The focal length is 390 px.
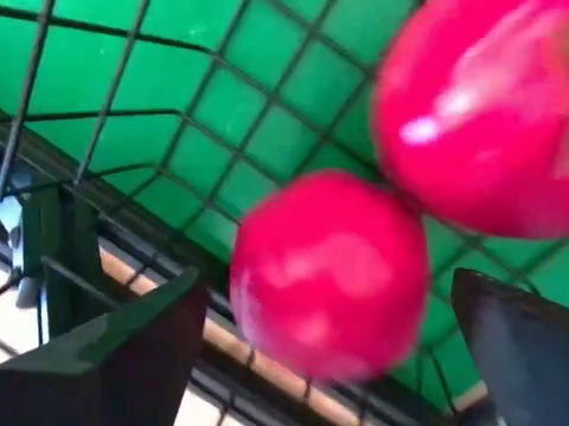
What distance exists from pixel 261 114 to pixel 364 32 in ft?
0.169

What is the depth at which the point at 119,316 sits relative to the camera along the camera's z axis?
0.247 ft

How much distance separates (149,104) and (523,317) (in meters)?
0.161

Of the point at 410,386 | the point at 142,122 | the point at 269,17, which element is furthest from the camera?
the point at 410,386

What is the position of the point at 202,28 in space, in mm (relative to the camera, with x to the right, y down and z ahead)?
(-32, -73, 152)

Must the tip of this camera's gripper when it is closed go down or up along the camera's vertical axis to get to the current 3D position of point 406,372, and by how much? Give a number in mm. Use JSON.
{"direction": "down", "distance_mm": 68}

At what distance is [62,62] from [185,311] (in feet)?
0.476

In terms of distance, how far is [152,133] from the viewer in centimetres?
17.8

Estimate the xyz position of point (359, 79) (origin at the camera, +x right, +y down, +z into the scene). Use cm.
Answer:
(2.9, -5.1, 14.8)

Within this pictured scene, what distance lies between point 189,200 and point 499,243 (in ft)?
0.475

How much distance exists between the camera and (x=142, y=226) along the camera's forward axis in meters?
0.197

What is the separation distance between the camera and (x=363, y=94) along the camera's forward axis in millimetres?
150

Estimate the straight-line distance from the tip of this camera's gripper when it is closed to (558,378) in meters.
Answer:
0.056

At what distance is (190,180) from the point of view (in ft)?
0.607

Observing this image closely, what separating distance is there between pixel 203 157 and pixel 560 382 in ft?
0.499

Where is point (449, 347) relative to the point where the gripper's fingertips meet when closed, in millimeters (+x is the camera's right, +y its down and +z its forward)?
(73, 50, 87)

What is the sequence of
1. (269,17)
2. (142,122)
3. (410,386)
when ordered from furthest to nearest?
(410,386) > (142,122) > (269,17)

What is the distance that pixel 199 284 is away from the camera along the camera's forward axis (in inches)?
3.84

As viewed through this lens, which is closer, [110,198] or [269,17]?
[269,17]

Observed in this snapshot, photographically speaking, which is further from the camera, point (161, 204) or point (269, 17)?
point (161, 204)

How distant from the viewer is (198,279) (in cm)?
9.7

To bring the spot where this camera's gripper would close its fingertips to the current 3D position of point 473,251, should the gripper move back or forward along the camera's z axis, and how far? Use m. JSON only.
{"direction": "forward", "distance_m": 0.060}

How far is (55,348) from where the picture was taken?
6.3 cm

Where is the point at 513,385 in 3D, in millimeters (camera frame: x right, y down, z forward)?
(49, 37, 79)

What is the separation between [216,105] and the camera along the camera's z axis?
165 mm

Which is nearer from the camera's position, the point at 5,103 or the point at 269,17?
the point at 269,17

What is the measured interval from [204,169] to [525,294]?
13.9 cm
